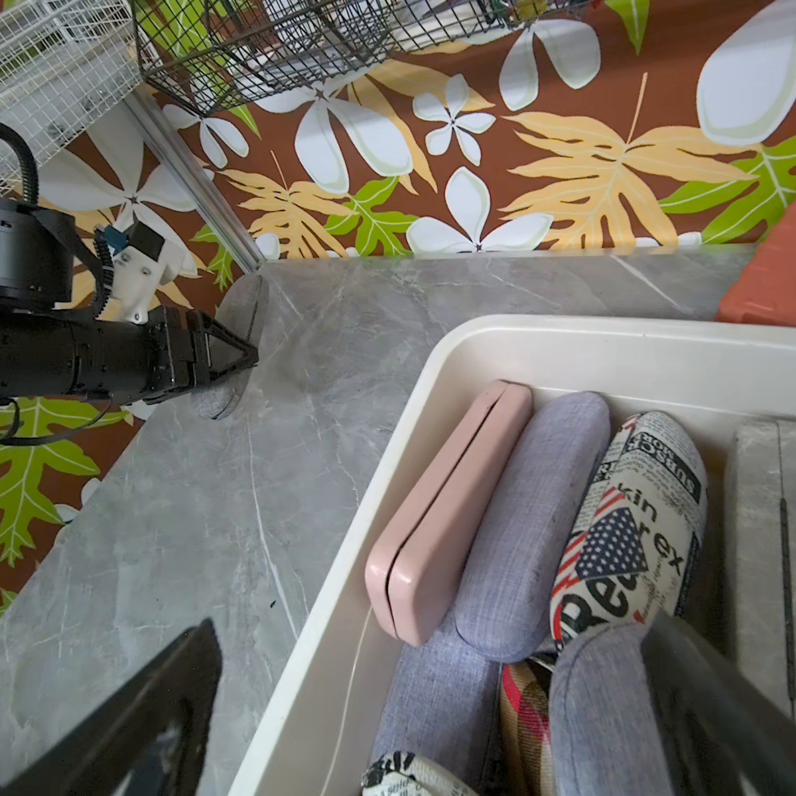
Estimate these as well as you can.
<question>lateral delta fingertips to the lavender case at pixel 606,710
I need it in centimeters.</question>
<answer>6 to the right</answer>
<question>How much more forward travel do the fingers need to be level with the cream storage box at pixel 613,330 (centimeters)? Digits only.</question>
<answer>18</answer>
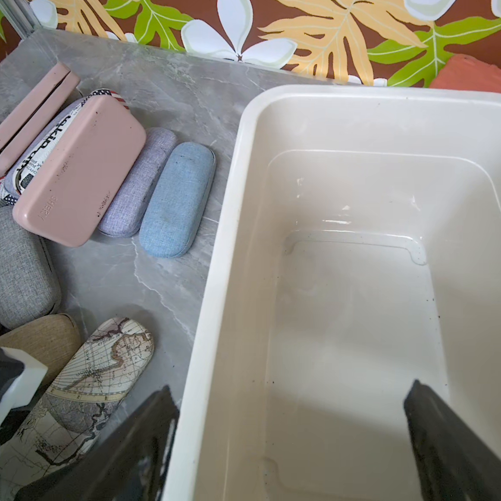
<question>lateral delta fingertips to the tub at pixel 385,94
I need it in centimeters.</question>
<answer>7 to the right</answer>
<question>How much more forward travel do the fingers need to be level with the tub at pixel 385,94 (centimeters)? Digits only.</question>
<answer>18</answer>
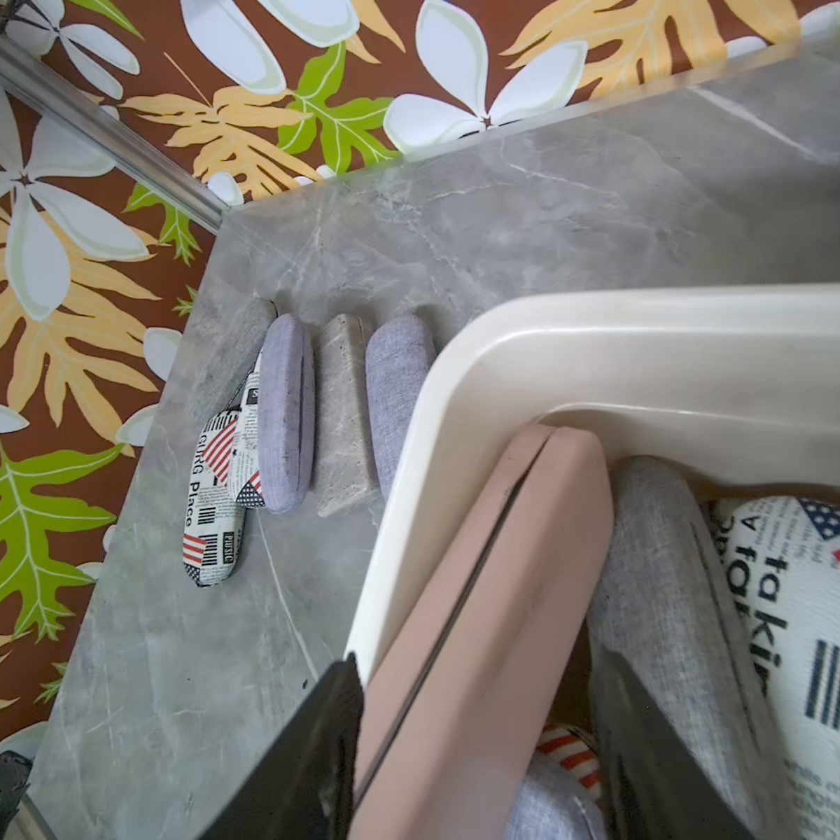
<question>How much more forward travel do the fingers need to be level with the pink case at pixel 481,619 (centimeters)? Digits only.</question>
<answer>4</answer>
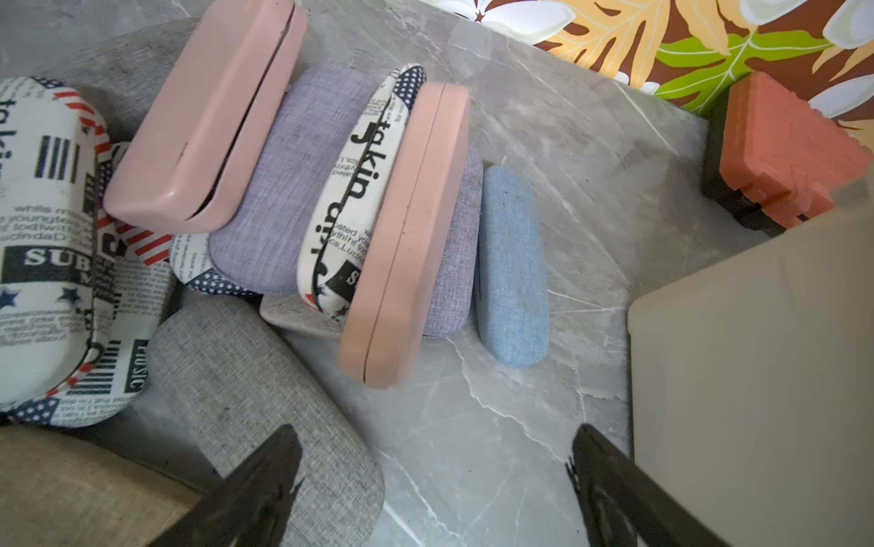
<question>How much more forward travel do the fingers need to be level with the light blue case at pixel 513,265 (centimeters)? Digits only.</question>
<answer>15</answer>
